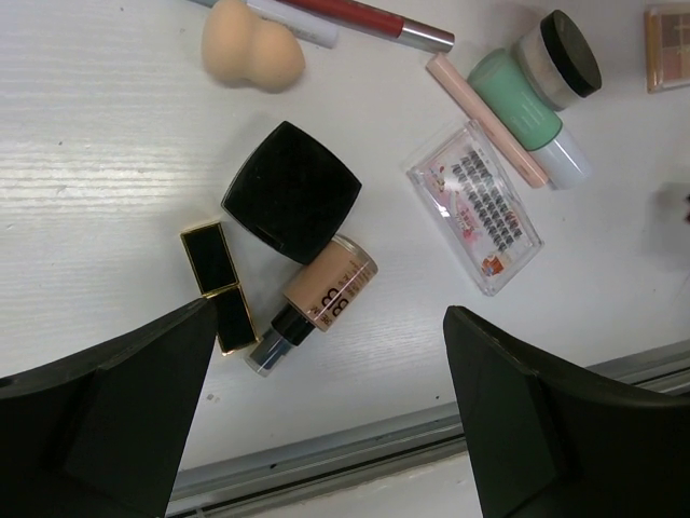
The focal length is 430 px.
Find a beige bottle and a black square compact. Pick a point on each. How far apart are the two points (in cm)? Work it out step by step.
Beige bottle: pixel (327, 286), depth: about 24.8 cm
Black square compact: pixel (293, 193), depth: about 24.7 cm
Difference in the image plane: about 5.7 cm
Depth difference = 24.8 - 24.7 = 0.1 cm
Distance = sqrt(difference in the image plane^2 + depth difference^2) = sqrt(5.7^2 + 0.1^2) = 5.7 cm
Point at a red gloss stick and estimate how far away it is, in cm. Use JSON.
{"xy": [413, 32], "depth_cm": 27.4}
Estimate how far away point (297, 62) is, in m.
0.237
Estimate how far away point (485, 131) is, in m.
0.308
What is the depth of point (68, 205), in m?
0.225
